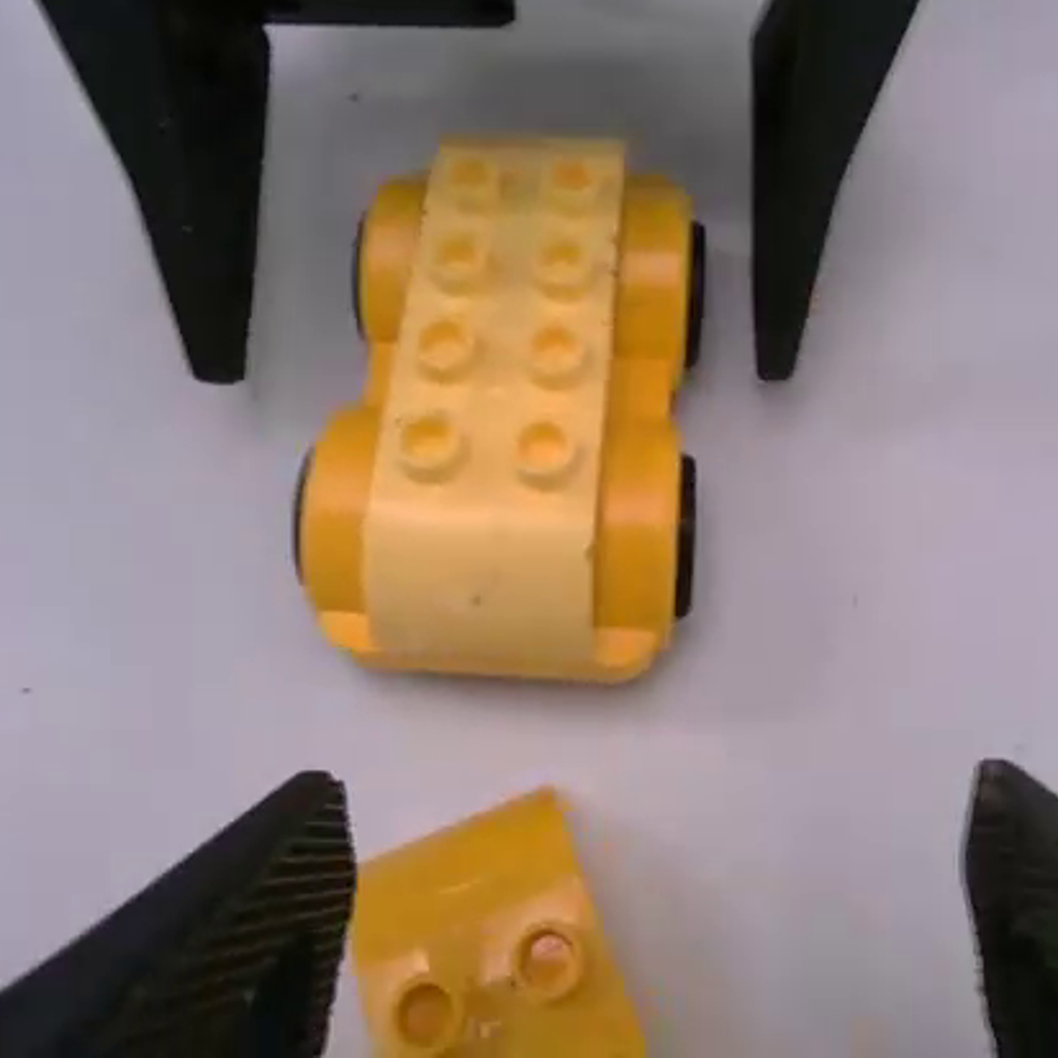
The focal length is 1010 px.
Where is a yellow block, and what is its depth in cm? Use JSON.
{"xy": [484, 938], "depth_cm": 12.8}
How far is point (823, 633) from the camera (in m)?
0.170
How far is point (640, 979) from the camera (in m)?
0.146
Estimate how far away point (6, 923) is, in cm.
14.7
